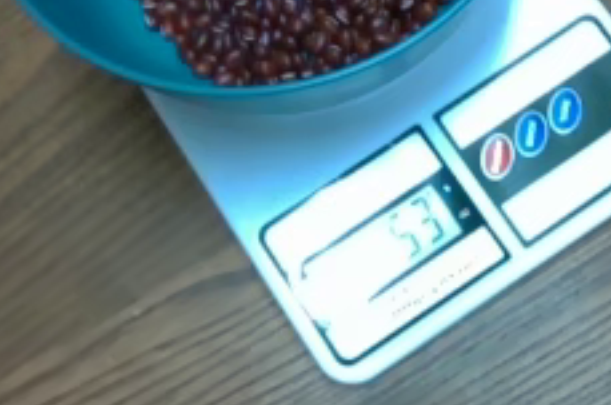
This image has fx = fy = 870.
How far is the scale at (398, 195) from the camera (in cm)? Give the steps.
Actual span: about 15.3 cm
Edges: (242, 247), (610, 15)
Span in the image = sqrt((610 - 242)^2 + (247 - 15)^2) = 435 px
Depth = focal length * actual span / span in the image = 870 * 15.3 / 435 = 30.6 cm
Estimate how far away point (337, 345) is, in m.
0.291
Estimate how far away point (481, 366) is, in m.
0.300
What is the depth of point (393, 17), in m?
0.294
